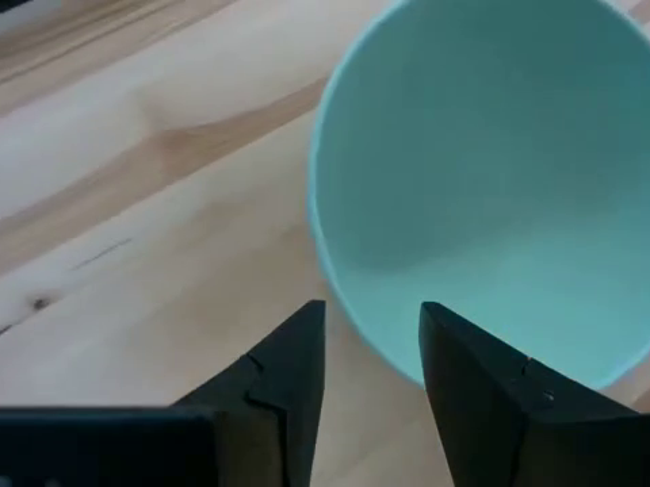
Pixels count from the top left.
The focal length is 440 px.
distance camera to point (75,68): 18.8 cm.
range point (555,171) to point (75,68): 21.7 cm.
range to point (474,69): 18.0 cm.
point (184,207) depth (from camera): 19.6 cm.
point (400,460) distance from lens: 21.2 cm.
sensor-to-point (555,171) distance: 19.9 cm.
